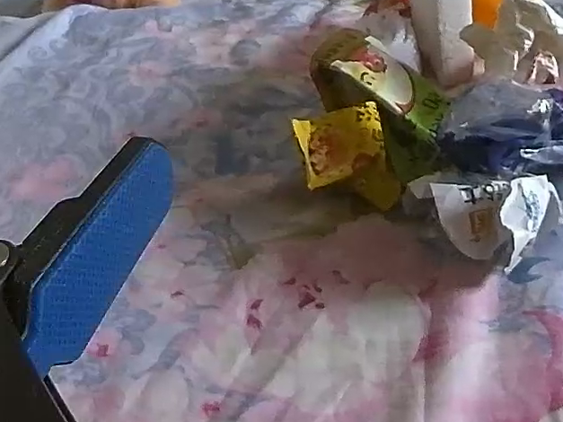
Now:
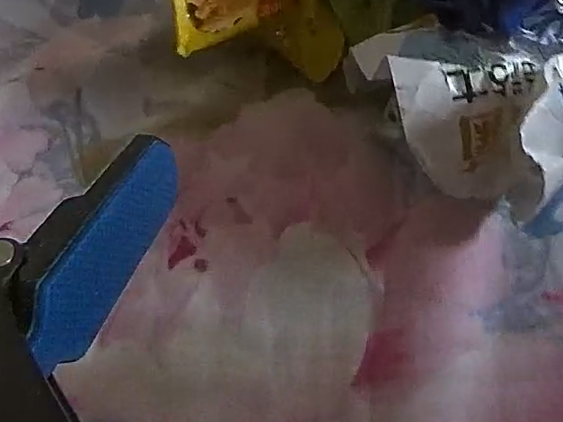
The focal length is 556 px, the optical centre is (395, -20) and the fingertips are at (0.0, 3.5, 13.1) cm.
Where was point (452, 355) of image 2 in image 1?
[470, 343]
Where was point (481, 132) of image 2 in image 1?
[481, 220]
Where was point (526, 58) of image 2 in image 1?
[505, 182]
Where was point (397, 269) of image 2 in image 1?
[436, 302]
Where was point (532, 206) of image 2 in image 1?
[509, 259]
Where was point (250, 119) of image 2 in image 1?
[344, 230]
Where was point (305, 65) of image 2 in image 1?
[377, 200]
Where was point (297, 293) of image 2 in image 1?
[378, 317]
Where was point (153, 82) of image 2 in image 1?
[276, 211]
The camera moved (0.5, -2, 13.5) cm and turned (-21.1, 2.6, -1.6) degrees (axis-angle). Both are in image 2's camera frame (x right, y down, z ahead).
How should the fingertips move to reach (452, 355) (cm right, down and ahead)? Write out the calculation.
Same point in image 1: (470, 343)
Lens distortion: too large to triangulate
Depth by eye ≈ 12.2 cm
Right of the camera ≈ 1.5 cm
Down from the camera ≈ 9.9 cm
Offset = (right, down, depth) − fingertips = (1.5, 9.9, 12.2) − (0.0, 3.5, 13.1) = (1.5, 6.4, -0.9) cm
Between the fingers? no
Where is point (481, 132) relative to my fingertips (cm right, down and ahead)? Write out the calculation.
Same point in image 1: (481, 220)
Lens distortion: too large to triangulate
Depth by eye ≈ 13.8 cm
Right of the camera = (x − centre x) × depth ÷ focal length = (481 − 395) × 13.8 ÷ 556 = 2.1 cm
Down from the camera = (y − centre y) × depth ÷ focal length = (132 − (-20)) × 13.8 ÷ 556 = 3.8 cm
Offset = (right, down, depth) − fingertips = (2.1, 3.8, 13.8) − (0.0, 3.5, 13.1) = (2.1, 0.3, 0.7) cm
Between the fingers? maybe
